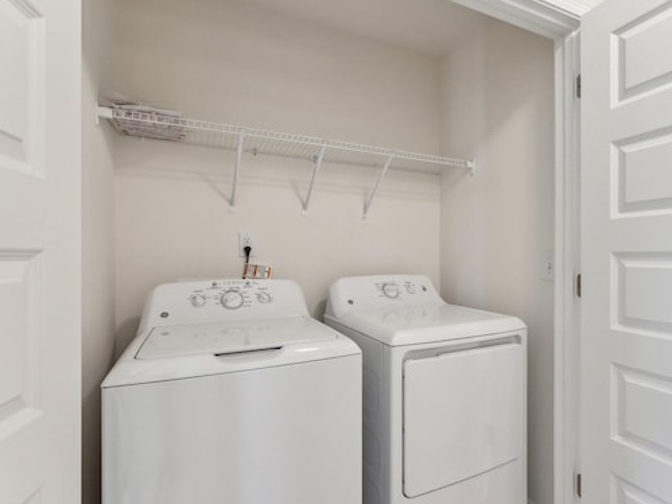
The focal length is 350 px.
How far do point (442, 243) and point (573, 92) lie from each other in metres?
1.13

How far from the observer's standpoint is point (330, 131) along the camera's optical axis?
2065 mm

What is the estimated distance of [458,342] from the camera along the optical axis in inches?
53.5

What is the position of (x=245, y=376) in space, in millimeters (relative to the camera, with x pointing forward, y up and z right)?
(1059, -364, -255)

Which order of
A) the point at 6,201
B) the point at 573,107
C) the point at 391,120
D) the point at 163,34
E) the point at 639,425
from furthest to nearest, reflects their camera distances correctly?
the point at 391,120
the point at 163,34
the point at 573,107
the point at 639,425
the point at 6,201

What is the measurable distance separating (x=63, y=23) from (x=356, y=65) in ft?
5.54

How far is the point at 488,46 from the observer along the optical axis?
6.23 ft

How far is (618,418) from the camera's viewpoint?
1.13 metres

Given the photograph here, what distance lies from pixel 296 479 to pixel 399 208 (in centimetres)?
158

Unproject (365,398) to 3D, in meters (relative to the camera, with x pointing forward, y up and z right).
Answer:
(1.43, -0.60, 0.13)

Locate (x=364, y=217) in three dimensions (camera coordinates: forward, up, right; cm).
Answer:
(213, 20, 18)

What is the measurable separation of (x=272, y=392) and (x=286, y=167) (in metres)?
1.25

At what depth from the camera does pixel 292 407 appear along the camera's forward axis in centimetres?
110

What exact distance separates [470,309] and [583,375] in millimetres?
618

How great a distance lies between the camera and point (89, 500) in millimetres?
1276

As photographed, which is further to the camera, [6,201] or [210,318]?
[210,318]

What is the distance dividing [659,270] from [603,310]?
0.23 meters

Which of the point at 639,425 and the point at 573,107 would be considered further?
the point at 573,107

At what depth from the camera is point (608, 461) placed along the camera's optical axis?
1148mm

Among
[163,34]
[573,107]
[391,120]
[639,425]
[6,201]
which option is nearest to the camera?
[6,201]

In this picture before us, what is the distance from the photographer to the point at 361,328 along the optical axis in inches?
58.6

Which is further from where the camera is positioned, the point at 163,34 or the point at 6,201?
the point at 163,34

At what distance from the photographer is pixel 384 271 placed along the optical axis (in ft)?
7.11
